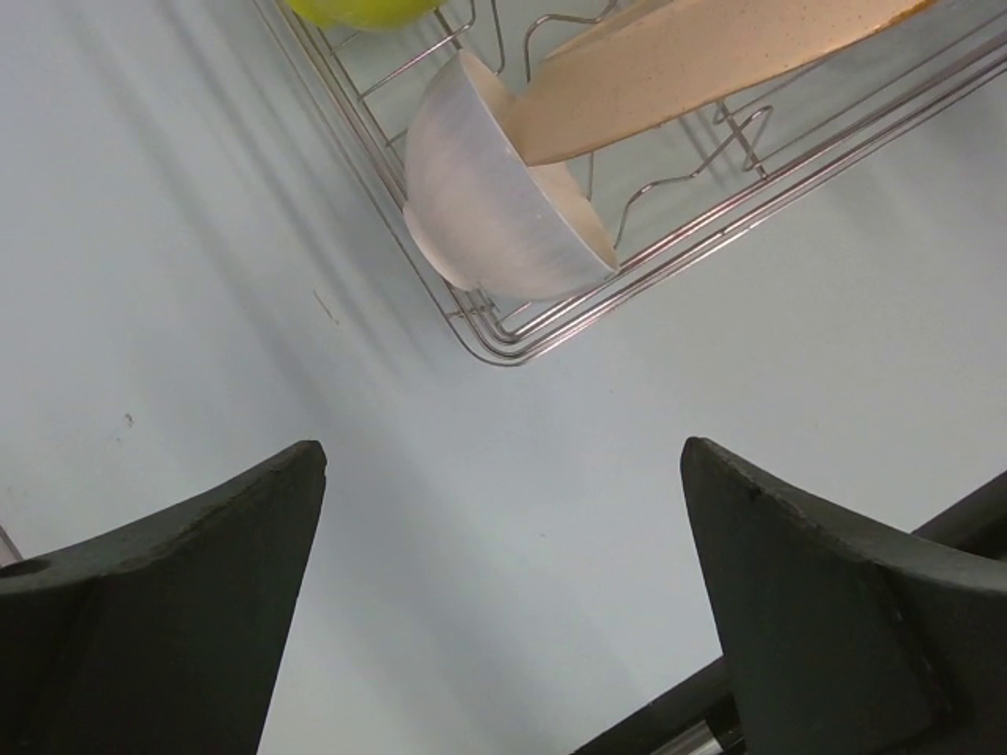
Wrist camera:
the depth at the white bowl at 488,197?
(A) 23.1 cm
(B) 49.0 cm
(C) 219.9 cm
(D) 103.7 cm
(A)
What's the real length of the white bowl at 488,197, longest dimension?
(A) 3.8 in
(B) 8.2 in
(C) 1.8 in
(A)
